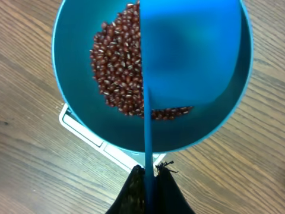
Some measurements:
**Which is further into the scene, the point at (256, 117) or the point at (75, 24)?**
The point at (256, 117)

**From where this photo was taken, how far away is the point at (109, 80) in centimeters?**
21.2 centimeters

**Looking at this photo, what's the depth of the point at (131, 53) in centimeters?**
20.6 centimeters

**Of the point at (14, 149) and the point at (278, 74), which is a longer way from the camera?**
The point at (14, 149)

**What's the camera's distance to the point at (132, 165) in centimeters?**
27.4 centimeters

